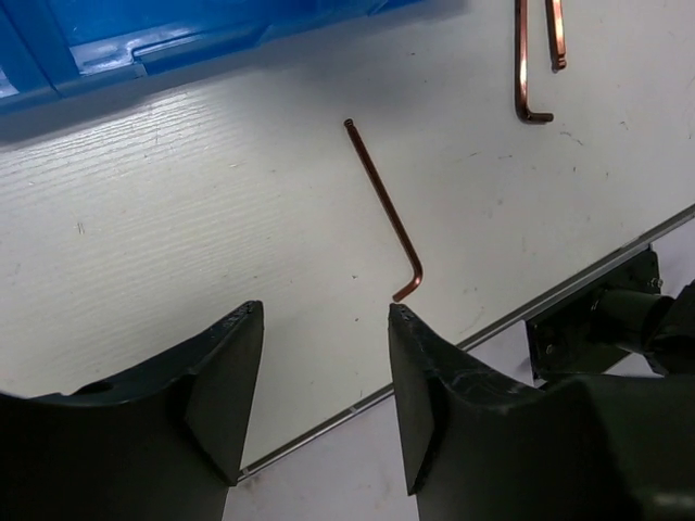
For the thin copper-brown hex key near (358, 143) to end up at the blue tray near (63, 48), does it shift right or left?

left

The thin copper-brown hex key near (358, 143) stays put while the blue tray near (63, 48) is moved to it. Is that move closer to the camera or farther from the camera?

farther

